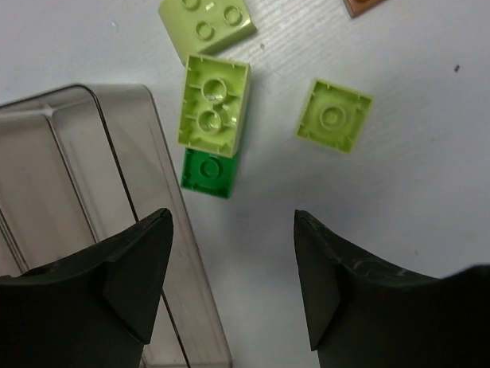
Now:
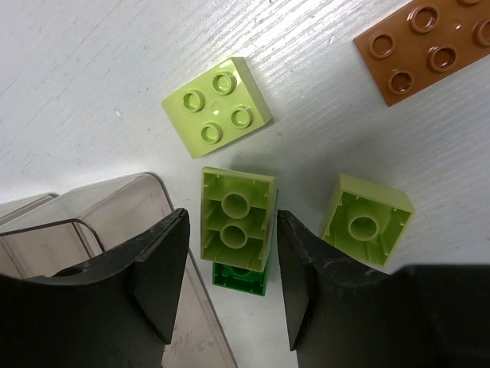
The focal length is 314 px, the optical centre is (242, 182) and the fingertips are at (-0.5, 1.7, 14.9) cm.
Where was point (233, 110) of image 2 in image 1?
[225, 9]
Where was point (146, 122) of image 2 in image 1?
[141, 34]
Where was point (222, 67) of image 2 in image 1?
out of view
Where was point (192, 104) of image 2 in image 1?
[188, 3]
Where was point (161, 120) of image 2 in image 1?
[156, 32]
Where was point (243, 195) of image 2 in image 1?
[221, 81]
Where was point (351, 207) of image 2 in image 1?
[322, 97]
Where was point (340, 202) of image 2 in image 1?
[314, 92]
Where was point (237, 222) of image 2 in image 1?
[214, 108]
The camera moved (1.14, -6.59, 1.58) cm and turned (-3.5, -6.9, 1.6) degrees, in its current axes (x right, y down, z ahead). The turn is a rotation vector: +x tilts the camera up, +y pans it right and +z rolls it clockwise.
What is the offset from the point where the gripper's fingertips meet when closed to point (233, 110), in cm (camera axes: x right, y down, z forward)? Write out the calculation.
In image 1: (225, 9)
Lens distortion: small
With the camera's turn undone = (225, 9) rotated by (3.5, 6.9, -1.6) degrees = (258, -17)
Shift in y = -17 - 110 = -127 px
Pixels from centre = -17 - 182 = -199 px
Depth = (focal length · move down - pixels from centre · move ahead) / shift = (314 · (-6.59) - (-199) · 1.58) / (-127) = (-2069.26 - (-314.42)) / (-127) = -1754.84 / (-127) = 13.8 cm
Right of the camera = (x - centre x) · depth / focal length = (233 - 242) · 13.8 / 314 = -0.4 cm
Down from the camera = (y - centre y) · depth / focal length = (110 - 182) · 13.8 / 314 = -3.2 cm
From the fingertips = (right, down, depth) - fingertips = (-0.4, -3.2, 13.8) - (-0.5, 1.7, 14.9) = (0.1, -4.9, -1.1) cm
Between the fingers? no
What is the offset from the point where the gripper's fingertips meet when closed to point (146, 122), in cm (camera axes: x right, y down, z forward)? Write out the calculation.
In image 1: (141, 34)
Lens distortion: small
With the camera's turn undone = (141, 34) rotated by (3.5, 6.9, -1.6) degrees = (175, 17)
Shift in y = 17 - 122 = -105 px
Pixels from centre = 17 - 182 = -165 px
Depth = (focal length · move down - pixels from centre · move ahead) / shift = (314 · (-6.59) - (-165) · 1.58) / (-105) = (-2069.26 - (-260.7)) / (-105) = -1808.56 / (-105) = 17.2 cm
Right of the camera = (x - centre x) · depth / focal length = (146 - 242) · 17.2 / 314 = -5.3 cm
Down from the camera = (y - centre y) · depth / focal length = (122 - 182) · 17.2 / 314 = -3.3 cm
From the fingertips = (right, down, depth) - fingertips = (-5.3, -3.3, 17.2) - (-0.5, 1.7, 14.9) = (-4.8, -5.0, 2.3) cm
Between the fingers? no
